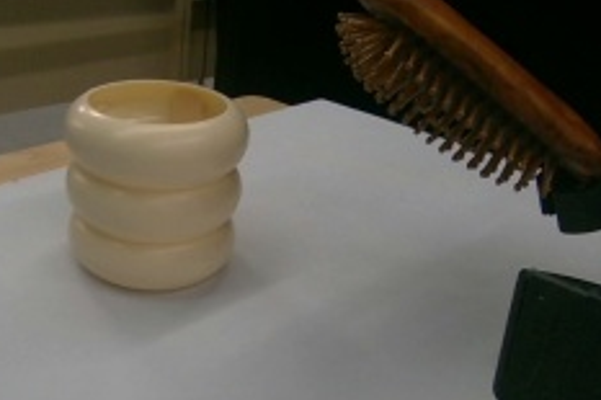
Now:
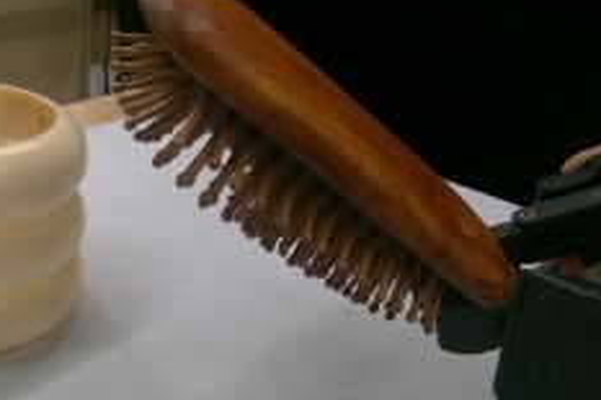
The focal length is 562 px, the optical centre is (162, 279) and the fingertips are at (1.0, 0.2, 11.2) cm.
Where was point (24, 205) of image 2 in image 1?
[207, 169]
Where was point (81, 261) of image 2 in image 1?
[233, 227]
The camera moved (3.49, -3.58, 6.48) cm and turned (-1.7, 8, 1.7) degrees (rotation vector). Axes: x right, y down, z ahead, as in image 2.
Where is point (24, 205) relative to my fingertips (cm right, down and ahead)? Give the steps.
Same point in image 1: (207, 169)
Lens distortion: small
Without the rotation = (207, 169) rotated by (1.7, -8, -1.7) degrees = (125, 152)
Parallax in x = 125 − 24 = 101 px
Pixels from centre = 125 − 162 = -37 px
Depth = (focal length × move right − pixels from centre × move ahead) ÷ parallax = (562 × 3.49 − (-37) × 6.48) ÷ 101 = (1961.38 − (-239.76)) ÷ 101 = 2201.14 ÷ 101 = 21.8 cm
Right of the camera = (x − centre x) × depth ÷ focal length = (24 − 162) × 21.8 ÷ 562 = -5.4 cm
Down from the camera = (y − centre y) × depth ÷ focal length = (205 − 279) × 21.8 ÷ 562 = -2.9 cm
Offset = (right, down, depth) − fingertips = (-5.4, -2.9, 21.8) − (1.0, 0.2, 11.2) = (-6.4, -3.1, 10.6) cm
Between the fingers? no
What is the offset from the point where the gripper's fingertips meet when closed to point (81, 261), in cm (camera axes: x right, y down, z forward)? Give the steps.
Same point in image 1: (233, 227)
Lens distortion: small
Without the rotation = (233, 227) rotated by (1.7, -8, -1.7) degrees = (152, 210)
Parallax in x = 152 − 81 = 71 px
Pixels from centre = 152 − 162 = -10 px
Depth = (focal length × move right − pixels from centre × move ahead) ÷ parallax = (562 × 3.49 − (-10) × 6.48) ÷ 71 = (1961.38 − (-64.8)) ÷ 71 = 2026.18 ÷ 71 = 28.5 cm
Right of the camera = (x − centre x) × depth ÷ focal length = (81 − 162) × 28.5 ÷ 562 = -4.1 cm
Down from the camera = (y − centre y) × depth ÷ focal length = (261 − 279) × 28.5 ÷ 562 = -0.9 cm
Offset = (right, down, depth) − fingertips = (-4.1, -0.9, 28.5) − (1.0, 0.2, 11.2) = (-5.1, -1.1, 17.3) cm
Between the fingers? no
